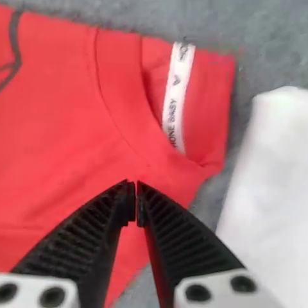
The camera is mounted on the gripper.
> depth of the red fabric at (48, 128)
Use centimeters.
Approximately 16.0 cm.
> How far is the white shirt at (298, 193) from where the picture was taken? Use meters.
That's 0.163 m.
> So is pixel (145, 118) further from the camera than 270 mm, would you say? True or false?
false
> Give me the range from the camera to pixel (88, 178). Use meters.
0.167 m.
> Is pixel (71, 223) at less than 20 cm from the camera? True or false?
true
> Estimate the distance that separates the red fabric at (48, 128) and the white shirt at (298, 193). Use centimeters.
Around 14.3 cm.
